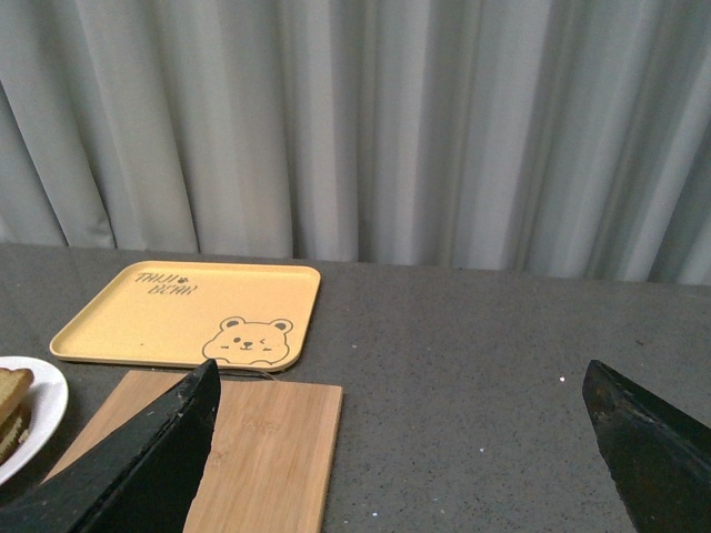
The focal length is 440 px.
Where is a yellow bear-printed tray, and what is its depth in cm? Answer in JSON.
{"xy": [167, 313], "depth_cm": 61.0}
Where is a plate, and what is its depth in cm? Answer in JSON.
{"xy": [48, 394], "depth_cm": 44.4}
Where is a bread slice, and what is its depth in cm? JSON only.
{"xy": [13, 430], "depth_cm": 40.9}
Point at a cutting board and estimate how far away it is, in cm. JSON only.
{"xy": [268, 469], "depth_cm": 37.4}
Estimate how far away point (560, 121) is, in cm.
63.3
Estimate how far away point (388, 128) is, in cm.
65.2
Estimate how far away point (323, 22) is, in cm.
55.8
